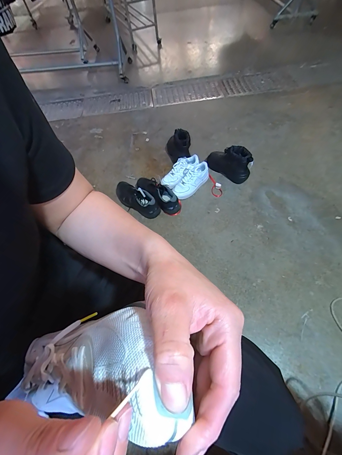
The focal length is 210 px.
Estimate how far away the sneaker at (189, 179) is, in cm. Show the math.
Edge pixels: (207, 165), (177, 197)
Physical size across the line of sight ≈ 24.0 cm
Size in pixels = √((207 - 177)² + (197 - 165)²) = 44 px
Depth = focal length × physical size / size in pixels = 210 × 24.0 / 44 = 114.5 cm
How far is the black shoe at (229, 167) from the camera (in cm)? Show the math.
Edge pixels: (205, 160), (253, 160)
Physical size across the line of sight ≈ 26.5 cm
Size in pixels = 253 - 205 = 48 px
Depth = focal length × physical size / size in pixels = 210 × 26.5 / 48 = 115.9 cm
